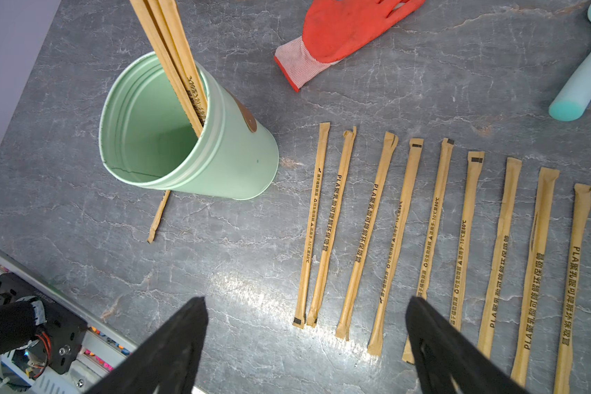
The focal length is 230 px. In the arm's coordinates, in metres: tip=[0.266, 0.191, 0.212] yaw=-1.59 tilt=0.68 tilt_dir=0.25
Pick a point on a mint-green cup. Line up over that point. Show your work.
Mint-green cup: at (155, 155)
Where the gripper would land: (338, 256)
Gap right in the picture: about -0.162 m
Gap up in the picture: about 0.094 m
Picture right, in the arm's axes = (cos(yaw), sin(yaw)) = (cos(-1.59), sin(-1.59)) = (-0.019, -1.000)
Picture up, in the arm's axes = (-sin(yaw), cos(yaw)) = (1.000, -0.019)
Move = gap right * picture right + gap up * picture up = -0.162 * (-0.019, -1.000) + 0.094 * (1.000, -0.019) = (0.097, 0.160) m
Target = tip + move = (0.266, 0.191) + (0.097, 0.160) = (0.363, 0.351) m
Length of the move = sqrt(0.097^2 + 0.160^2) = 0.187 m
Already lined up (within 0.02 m)? 0.187 >= 0.02, so no
